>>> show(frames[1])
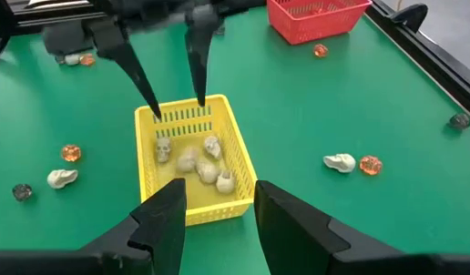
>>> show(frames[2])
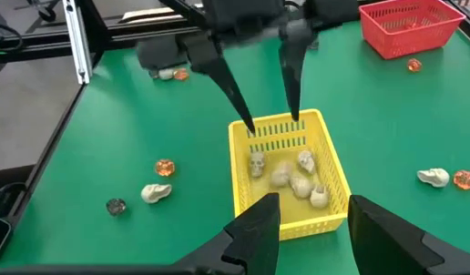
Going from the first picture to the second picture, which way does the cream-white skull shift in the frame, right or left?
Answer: right
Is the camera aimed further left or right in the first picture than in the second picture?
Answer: right
